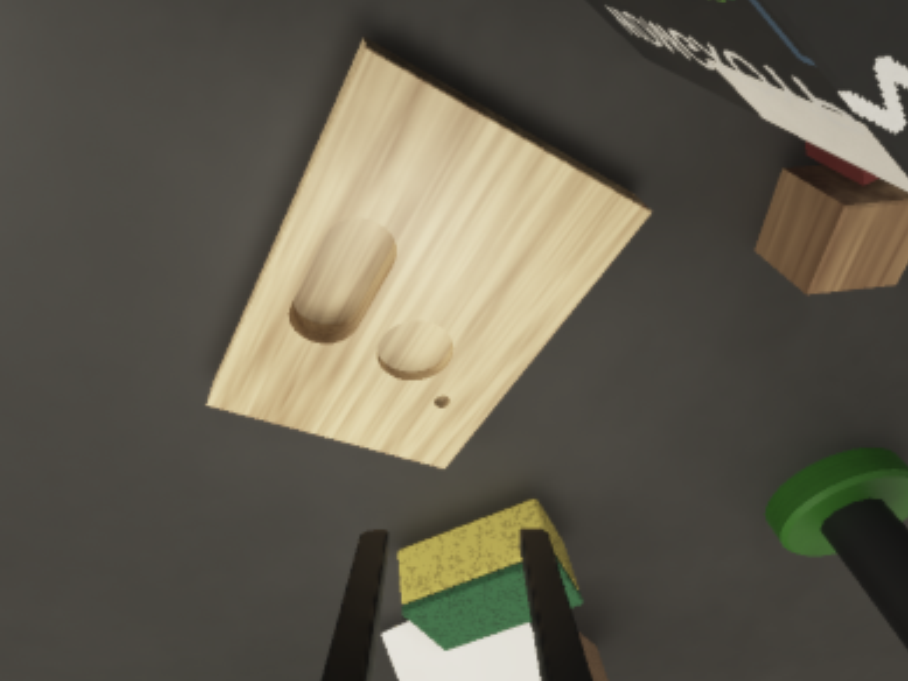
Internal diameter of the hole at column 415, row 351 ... 3.2 centimeters
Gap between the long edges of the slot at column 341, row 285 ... 2.7 centimeters
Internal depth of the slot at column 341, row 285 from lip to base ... 1.3 centimeters
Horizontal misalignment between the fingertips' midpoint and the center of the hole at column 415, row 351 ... 2.8 centimeters
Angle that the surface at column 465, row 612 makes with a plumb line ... 90 deg
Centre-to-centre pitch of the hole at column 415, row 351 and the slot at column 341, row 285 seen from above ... 4.4 centimeters
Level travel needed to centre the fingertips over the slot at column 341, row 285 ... 2.8 centimeters
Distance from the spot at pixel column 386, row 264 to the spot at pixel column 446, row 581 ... 19.5 centimeters
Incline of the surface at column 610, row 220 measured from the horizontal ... 0 deg
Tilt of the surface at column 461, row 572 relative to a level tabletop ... 89 deg
